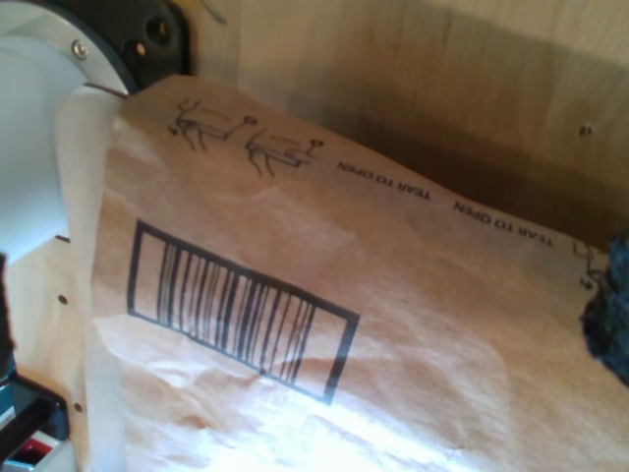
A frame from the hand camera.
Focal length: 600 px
Q: From the image, estimate how long the printed barcode @ <257, 319> really is. [centimeters] Number only.
A: 7.6
Q: What's the camera's distance to the printed barcode @ <257, 319>? [centimeters] Number only.
A: 18.2
Q: how far the printed barcode @ <257, 319> from the wooden board @ <486, 93>
[centimeters] Number only.
A: 12.3
Q: Tell me the distance between the camera and the wooden board @ <486, 93>. [centimeters] Number only.
A: 22.8
